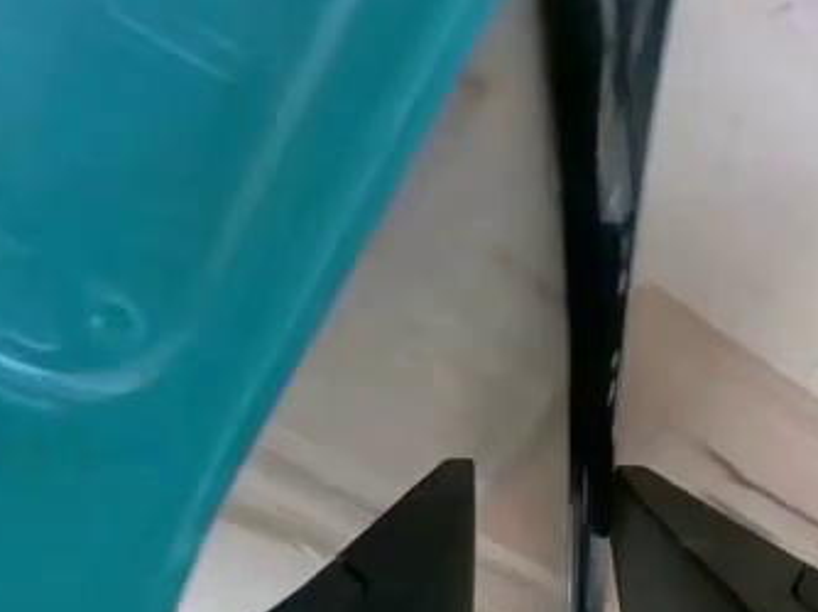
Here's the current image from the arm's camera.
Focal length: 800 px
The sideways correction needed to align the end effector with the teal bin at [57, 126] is 5.9 centimetres left.
